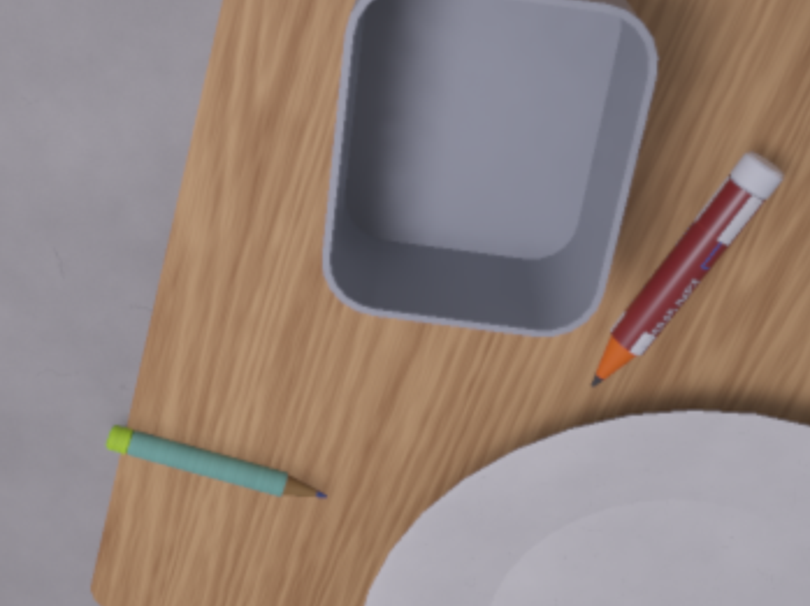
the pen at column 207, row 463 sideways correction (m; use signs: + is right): -0.086
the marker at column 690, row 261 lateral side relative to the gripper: right
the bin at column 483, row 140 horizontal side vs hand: right
